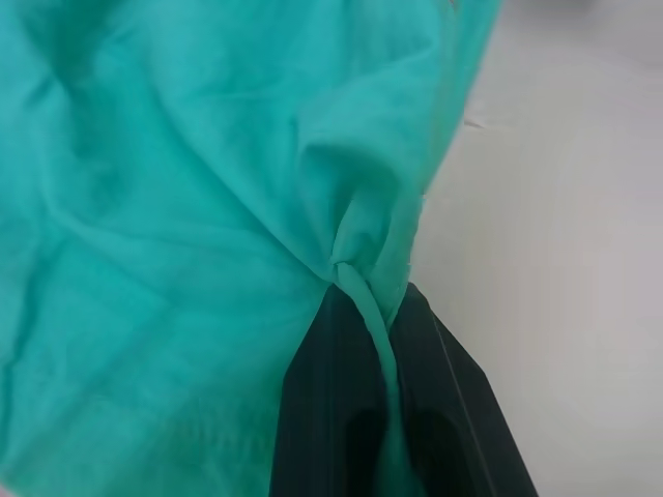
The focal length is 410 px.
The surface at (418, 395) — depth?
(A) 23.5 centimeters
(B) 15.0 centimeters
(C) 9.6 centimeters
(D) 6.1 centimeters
D

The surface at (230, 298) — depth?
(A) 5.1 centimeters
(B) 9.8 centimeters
B

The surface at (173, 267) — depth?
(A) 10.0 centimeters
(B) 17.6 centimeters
A

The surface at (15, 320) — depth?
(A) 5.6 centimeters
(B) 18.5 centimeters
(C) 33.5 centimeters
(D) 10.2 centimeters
D

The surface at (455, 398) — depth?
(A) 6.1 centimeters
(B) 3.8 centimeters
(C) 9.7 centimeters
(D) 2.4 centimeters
A

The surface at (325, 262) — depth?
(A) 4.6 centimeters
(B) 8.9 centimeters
B

